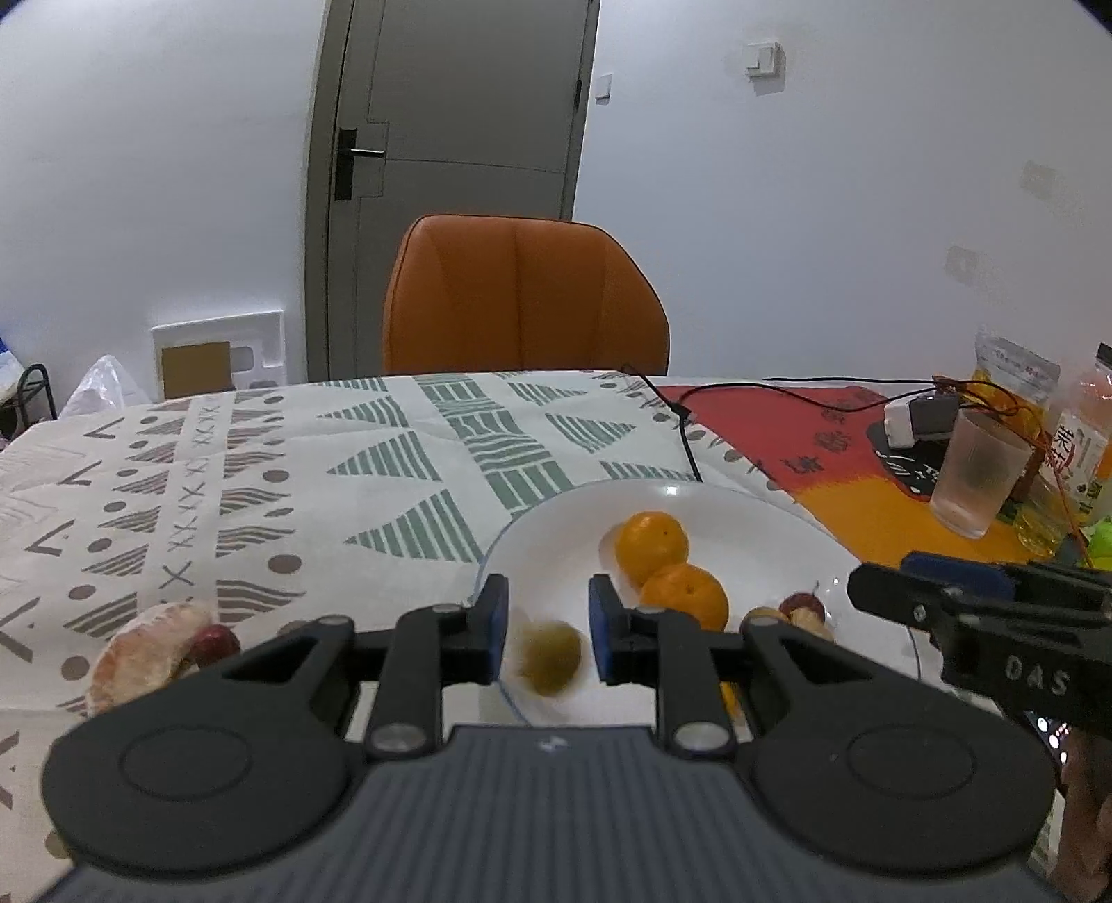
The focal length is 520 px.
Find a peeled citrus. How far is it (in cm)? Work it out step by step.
Location: (650, 540)
Opposite edges: (617, 561), (681, 526)
Size in pixels = √((681 − 617)² + (561 − 526)²) = 73 px
Physical size ≈ 3.8 cm
Depth = focal length × physical size / size in pixels = 520 × 3.8 / 73 = 27.1 cm
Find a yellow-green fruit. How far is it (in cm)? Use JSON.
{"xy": [554, 644], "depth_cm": 13.0}
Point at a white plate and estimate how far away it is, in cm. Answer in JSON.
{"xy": [762, 553], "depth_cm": 27.6}
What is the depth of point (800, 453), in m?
0.47
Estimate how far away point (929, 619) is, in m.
0.13
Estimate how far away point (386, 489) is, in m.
0.32
